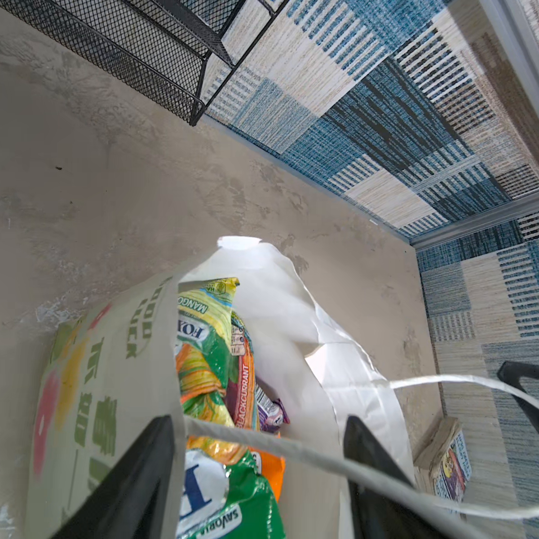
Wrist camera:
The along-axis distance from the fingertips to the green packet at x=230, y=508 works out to 4 cm.
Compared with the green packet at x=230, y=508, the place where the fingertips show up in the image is higher.
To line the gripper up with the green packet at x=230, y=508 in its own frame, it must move 12 cm down.
